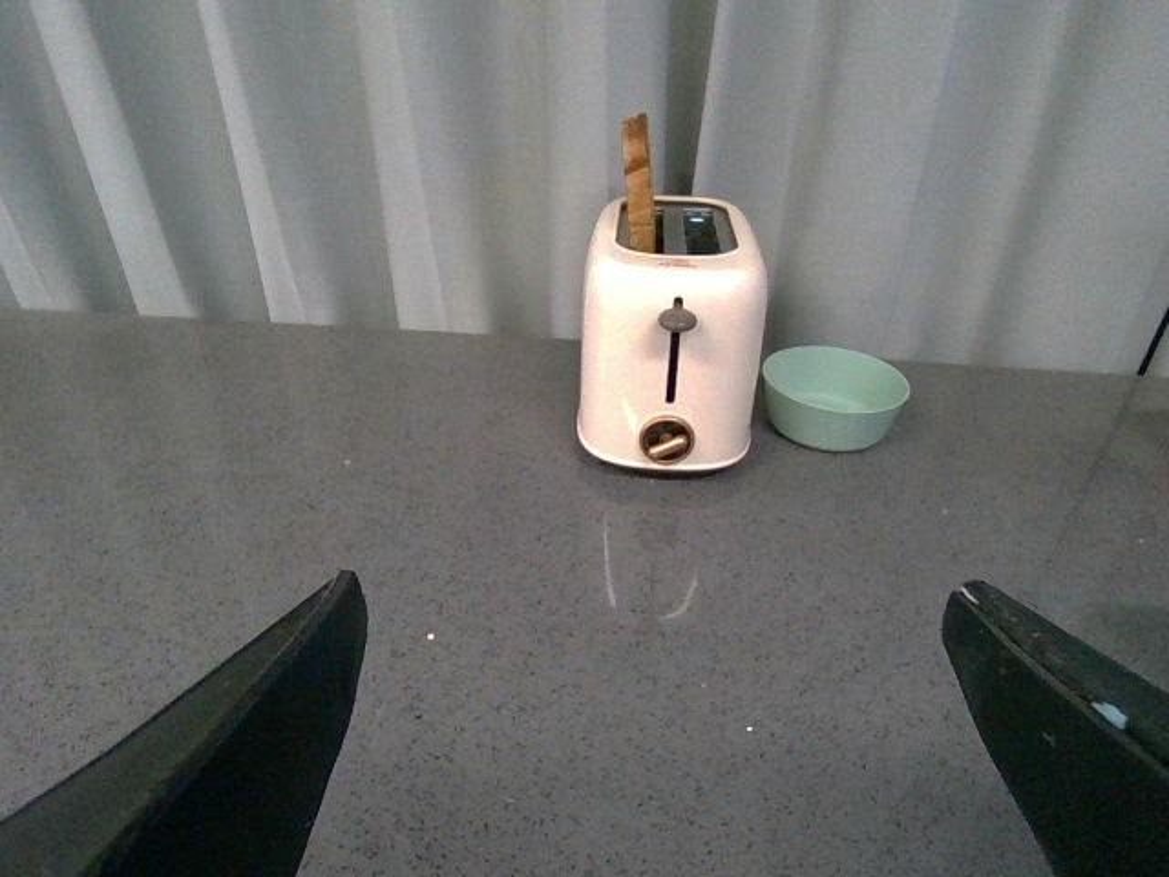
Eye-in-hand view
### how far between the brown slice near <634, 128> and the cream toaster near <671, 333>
15.9cm

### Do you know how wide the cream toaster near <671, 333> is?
12.3cm

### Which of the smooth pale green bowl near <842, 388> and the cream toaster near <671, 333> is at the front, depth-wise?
the cream toaster

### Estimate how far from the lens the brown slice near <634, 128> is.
51.7cm

